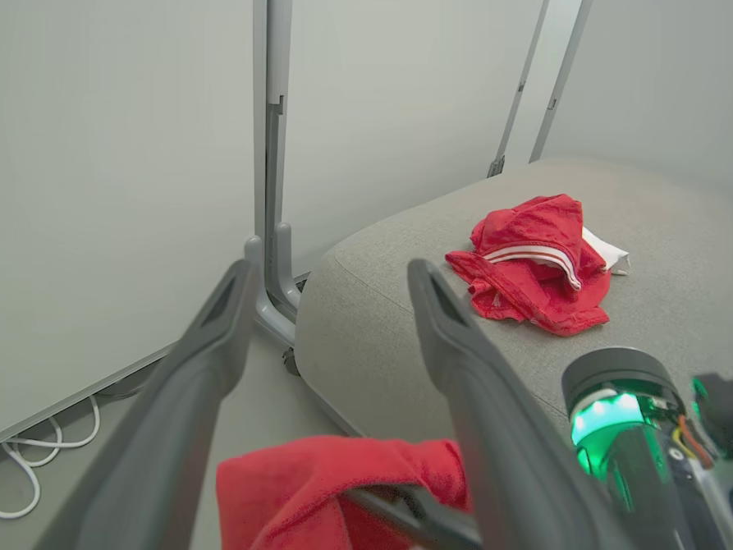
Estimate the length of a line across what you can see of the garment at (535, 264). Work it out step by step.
True span ≈ 17.1 cm
Edges: (488, 215), (593, 325)
Span in pixels = √((593 - 488)² + (325 - 215)²) = 152 px
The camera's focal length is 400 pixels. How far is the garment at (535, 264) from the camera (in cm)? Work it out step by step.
Distance from the camera = focal length · true span / span in pixels = 400 · 17.1 / 152 = 45.0 cm
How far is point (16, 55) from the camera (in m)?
0.41
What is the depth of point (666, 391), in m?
0.15
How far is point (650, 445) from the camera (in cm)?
12.7
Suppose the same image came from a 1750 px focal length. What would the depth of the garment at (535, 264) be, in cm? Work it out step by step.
Distance from the camera = focal length · true span / span in pixels = 1750 · 17.1 / 152 = 196.9 cm
